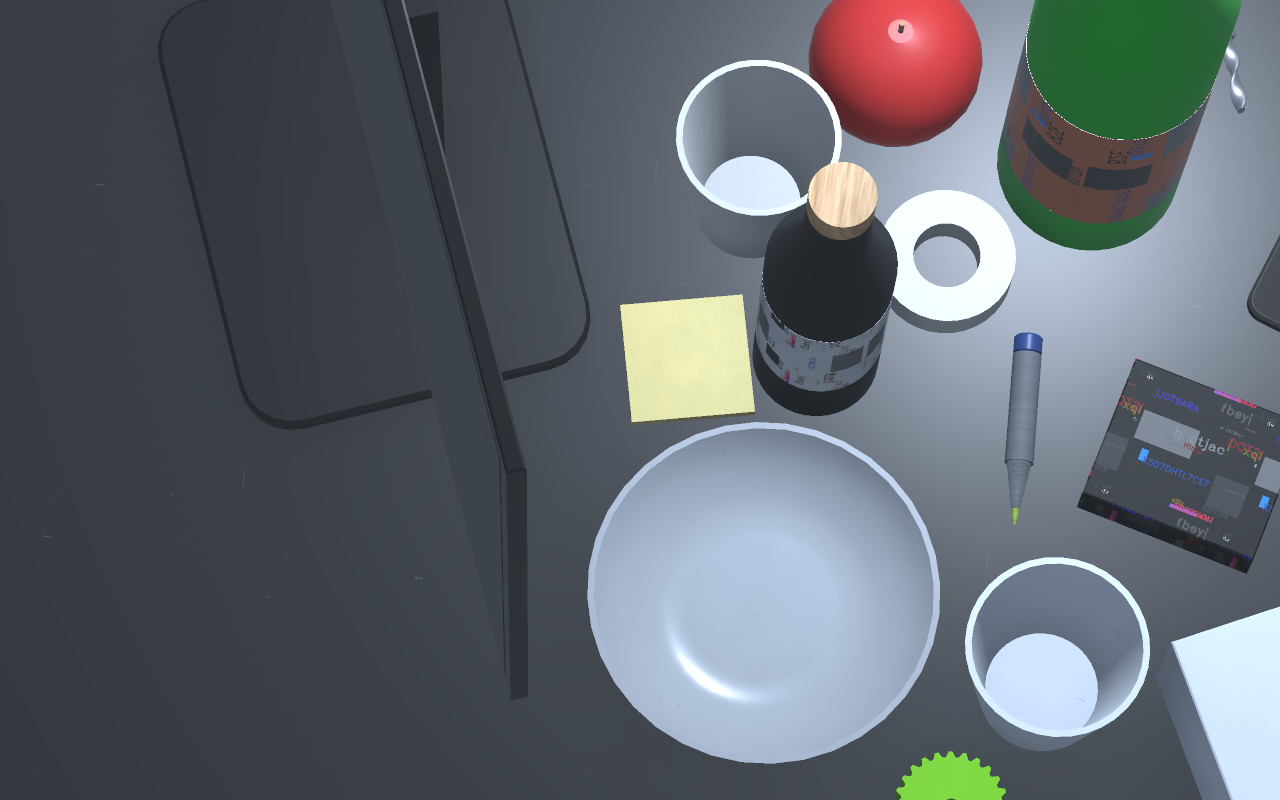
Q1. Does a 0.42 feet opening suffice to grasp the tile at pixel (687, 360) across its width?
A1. Yes

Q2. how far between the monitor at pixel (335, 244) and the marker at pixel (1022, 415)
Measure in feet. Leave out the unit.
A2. 1.1

